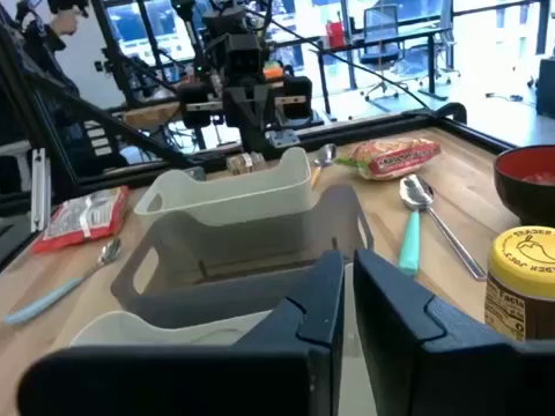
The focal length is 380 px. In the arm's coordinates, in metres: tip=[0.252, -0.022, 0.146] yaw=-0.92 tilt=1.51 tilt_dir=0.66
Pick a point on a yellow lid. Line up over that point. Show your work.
Yellow lid: pixel (542, 258)
Going straight down, the gripper lands: below the image
Error right in the image ≈ 0.092 m
Error up in the image ≈ 0.065 m
Image right, in the arm's axes = (cos(yaw), sin(yaw)) = (cos(-0.92), sin(-0.92)) = (0.606, -0.796)
Image up, in the arm's axes = (-sin(yaw), cos(yaw)) = (0.796, 0.606)
Move = error right × image right + error up × image up = 0.092 × (0.606, -0.796) + 0.065 × (0.796, 0.606) = (0.107, -0.034) m
Target = tip + move = (0.252, -0.022) + (0.107, -0.034) = (0.359, -0.056) m
Distance to move = √(0.107² + (-0.034)²) = 0.112 m
Lined up to begin with (within 0.02 m)? 0.112 ≥ 0.02, so no
